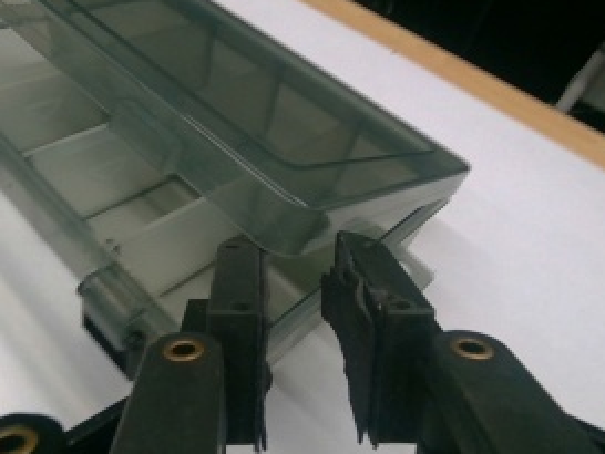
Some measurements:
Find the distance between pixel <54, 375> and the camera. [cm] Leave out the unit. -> 14.4
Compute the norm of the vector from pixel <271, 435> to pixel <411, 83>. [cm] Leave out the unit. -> 26.9
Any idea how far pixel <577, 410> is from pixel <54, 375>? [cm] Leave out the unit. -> 18.8
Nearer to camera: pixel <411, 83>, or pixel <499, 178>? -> pixel <499, 178>
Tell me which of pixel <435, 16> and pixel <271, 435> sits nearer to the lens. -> pixel <271, 435>
